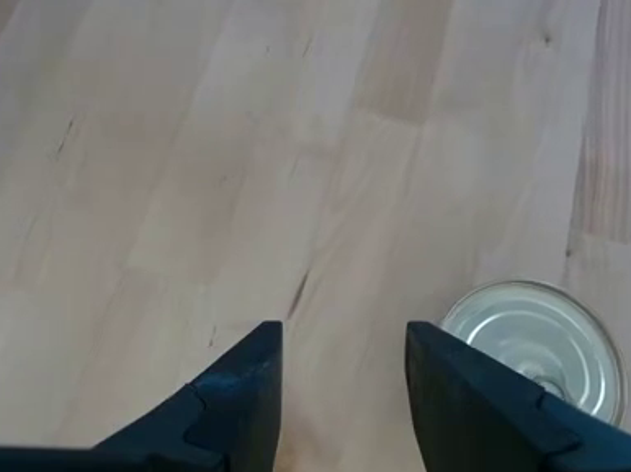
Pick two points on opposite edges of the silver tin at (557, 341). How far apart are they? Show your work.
Actual span ≈ 7.5 cm
Edges: (472, 292), (625, 381)
Span in the image = sqrt((625 - 472)^2 + (381 - 292)^2) = 177 px
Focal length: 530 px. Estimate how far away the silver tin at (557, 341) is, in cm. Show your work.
Distance = focal length * actual span / span in the image = 530 * 7.5 / 177 = 22.5 cm
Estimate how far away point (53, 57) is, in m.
0.337
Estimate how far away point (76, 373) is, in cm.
27.6
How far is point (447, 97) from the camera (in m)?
0.324
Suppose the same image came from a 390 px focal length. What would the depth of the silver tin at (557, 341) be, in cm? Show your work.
Distance = focal length * actual span / span in the image = 390 * 7.5 / 177 = 16.5 cm
